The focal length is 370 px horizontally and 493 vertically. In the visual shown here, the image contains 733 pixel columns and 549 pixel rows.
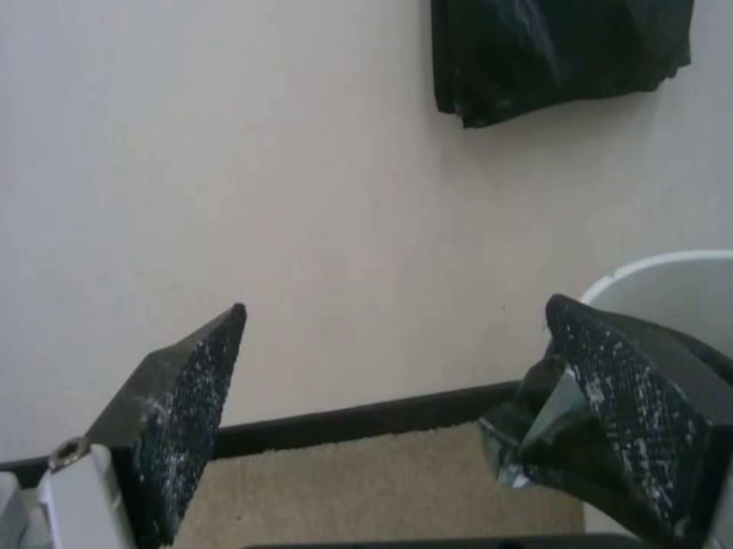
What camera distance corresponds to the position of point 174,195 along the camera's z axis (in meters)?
0.521

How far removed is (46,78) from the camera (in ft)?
1.516

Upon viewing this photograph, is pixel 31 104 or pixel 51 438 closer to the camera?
pixel 31 104

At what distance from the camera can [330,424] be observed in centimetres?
67.2

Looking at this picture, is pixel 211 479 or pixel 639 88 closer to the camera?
pixel 639 88

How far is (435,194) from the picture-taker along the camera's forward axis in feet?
1.757

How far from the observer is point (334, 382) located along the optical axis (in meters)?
0.652

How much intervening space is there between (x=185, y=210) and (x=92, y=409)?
382mm

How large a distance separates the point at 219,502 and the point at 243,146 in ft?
1.429

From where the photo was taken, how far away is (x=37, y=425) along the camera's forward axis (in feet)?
2.268

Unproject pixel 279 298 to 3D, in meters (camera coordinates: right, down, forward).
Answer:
(-0.140, 0.025, 0.587)

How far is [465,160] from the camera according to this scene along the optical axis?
0.520 m

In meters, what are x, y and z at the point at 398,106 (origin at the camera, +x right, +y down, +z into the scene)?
(0.040, -0.169, 0.489)

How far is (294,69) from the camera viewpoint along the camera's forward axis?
462 mm

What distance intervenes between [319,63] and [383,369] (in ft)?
1.236

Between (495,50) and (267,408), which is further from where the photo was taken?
(267,408)

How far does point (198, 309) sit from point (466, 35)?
483 millimetres
